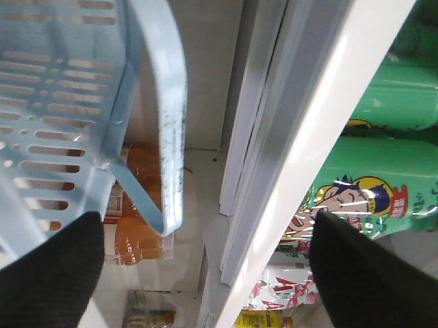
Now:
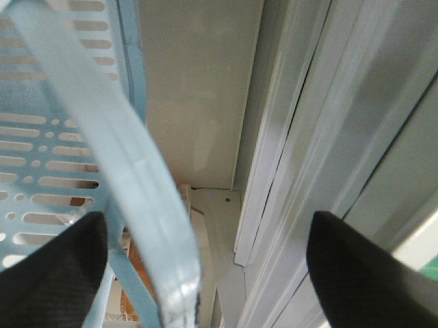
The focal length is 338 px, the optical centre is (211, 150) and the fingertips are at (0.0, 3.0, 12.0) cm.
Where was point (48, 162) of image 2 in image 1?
[55, 92]
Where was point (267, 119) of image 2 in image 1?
[250, 65]
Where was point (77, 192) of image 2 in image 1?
[81, 117]
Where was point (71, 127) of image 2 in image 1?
[74, 65]
